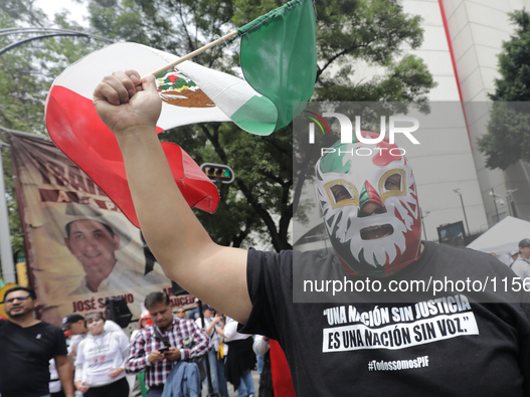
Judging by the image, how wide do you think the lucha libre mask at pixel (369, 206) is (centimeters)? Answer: 19.6 cm
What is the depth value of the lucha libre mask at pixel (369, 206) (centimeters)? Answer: 120.0 cm
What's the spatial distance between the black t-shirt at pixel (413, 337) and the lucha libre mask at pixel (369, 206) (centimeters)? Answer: 27.0 cm
